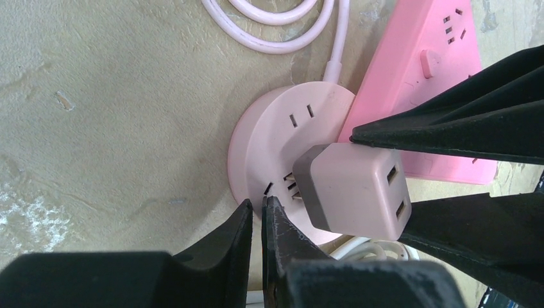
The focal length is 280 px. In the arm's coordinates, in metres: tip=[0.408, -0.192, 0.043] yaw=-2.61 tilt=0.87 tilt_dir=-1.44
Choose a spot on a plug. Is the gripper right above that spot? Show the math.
Plug: at (348, 174)
Where the gripper would land: (242, 191)
Offset right in the picture ≈ 0.017 m
Offset up in the picture ≈ 0.020 m
Picture right, in the arm's axes = (cos(yaw), sin(yaw)) = (cos(-2.61), sin(-2.61)) = (-0.862, -0.507)
Picture up, in the arm's axes = (-sin(yaw), cos(yaw)) = (0.507, -0.862)
Move = offset right × picture right + offset up × picture up = 0.017 × (-0.862, -0.507) + 0.020 × (0.507, -0.862) = (-0.005, -0.026) m
Goal = tip + move = (0.408, -0.192) + (-0.005, -0.026) = (0.403, -0.218) m
Distance to move = √((-0.005)² + (-0.026)²) = 0.026 m
Lined up (within 0.02 m)? 0.026 ≥ 0.02, so no
